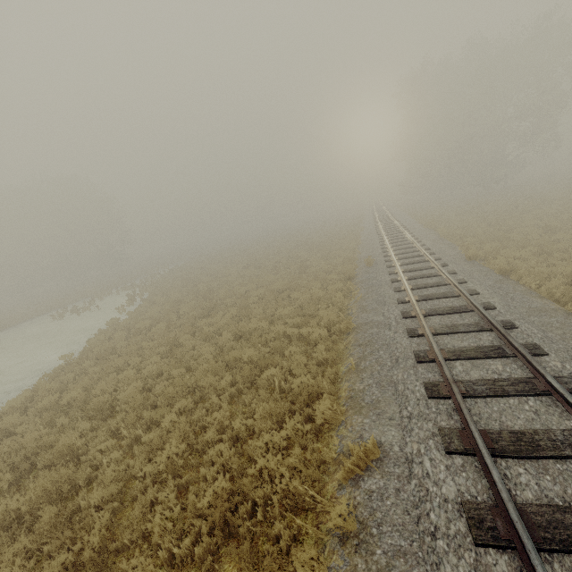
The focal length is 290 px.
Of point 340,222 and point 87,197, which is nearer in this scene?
point 340,222

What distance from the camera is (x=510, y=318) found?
7.50 m

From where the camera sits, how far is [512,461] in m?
4.03

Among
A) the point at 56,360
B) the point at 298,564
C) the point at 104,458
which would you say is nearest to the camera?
the point at 298,564

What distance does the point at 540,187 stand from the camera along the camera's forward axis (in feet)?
104

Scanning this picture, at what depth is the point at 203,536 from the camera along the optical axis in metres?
4.27

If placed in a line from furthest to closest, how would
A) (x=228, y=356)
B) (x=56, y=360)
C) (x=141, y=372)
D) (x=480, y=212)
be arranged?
(x=480, y=212) > (x=56, y=360) > (x=141, y=372) > (x=228, y=356)

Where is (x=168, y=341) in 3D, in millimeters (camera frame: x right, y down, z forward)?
(-4938, 2347, 12016)

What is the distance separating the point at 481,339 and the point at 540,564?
16.1 feet

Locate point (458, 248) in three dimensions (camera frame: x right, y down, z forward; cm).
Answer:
(918, -197, 1518)

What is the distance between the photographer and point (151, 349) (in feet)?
40.6

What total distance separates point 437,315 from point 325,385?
13.6 feet

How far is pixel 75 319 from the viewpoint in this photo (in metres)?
25.1

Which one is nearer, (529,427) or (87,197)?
(529,427)

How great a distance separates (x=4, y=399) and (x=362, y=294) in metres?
15.8

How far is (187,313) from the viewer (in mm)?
16375

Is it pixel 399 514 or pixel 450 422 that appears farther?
pixel 450 422

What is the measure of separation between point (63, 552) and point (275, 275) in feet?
54.1

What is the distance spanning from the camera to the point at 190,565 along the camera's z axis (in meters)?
4.35

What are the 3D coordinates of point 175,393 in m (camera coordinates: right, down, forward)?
(-3.18, 3.11, 8.25)
